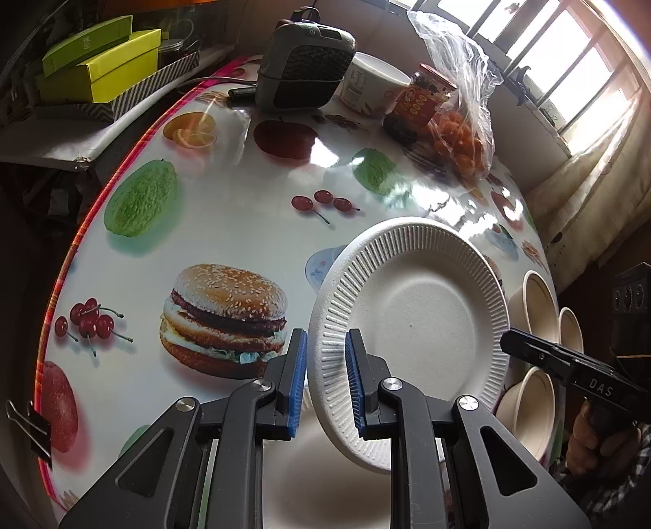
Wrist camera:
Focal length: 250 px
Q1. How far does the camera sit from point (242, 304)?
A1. 177 mm

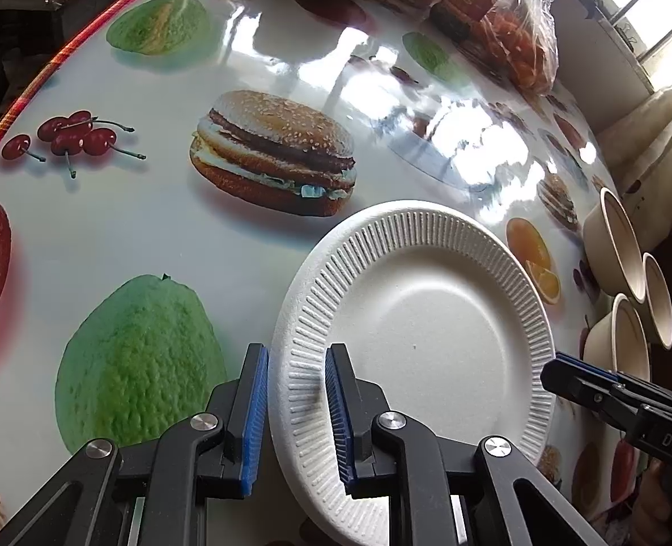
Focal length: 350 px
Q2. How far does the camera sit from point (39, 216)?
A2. 116 mm

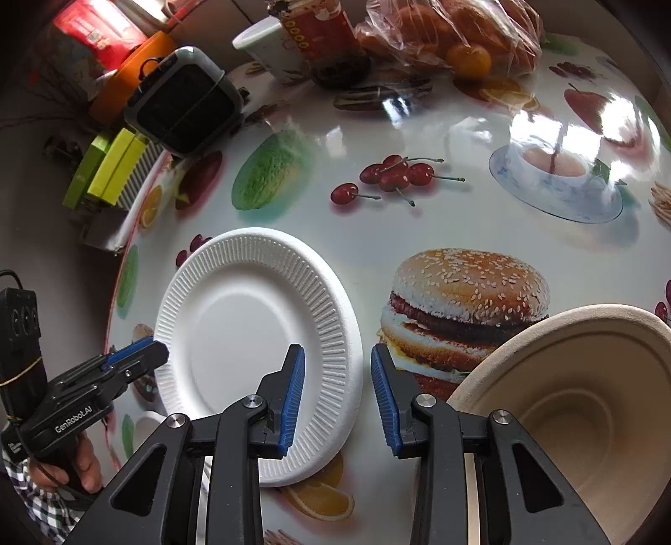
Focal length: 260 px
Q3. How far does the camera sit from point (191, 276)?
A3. 179 mm

